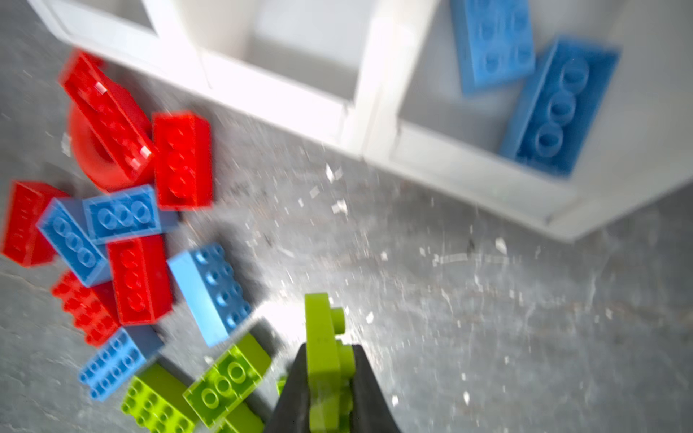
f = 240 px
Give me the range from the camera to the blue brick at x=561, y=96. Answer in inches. Around 5.1 inches.
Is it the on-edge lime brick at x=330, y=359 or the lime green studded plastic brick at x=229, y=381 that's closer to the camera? Closer: the on-edge lime brick
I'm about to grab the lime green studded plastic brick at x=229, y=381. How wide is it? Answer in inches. About 1.3 inches across.
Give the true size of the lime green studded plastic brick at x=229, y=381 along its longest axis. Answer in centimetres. Estimated 6.8 centimetres.
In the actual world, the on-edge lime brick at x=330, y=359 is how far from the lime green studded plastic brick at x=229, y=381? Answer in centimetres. Straight line: 15.6 centimetres.
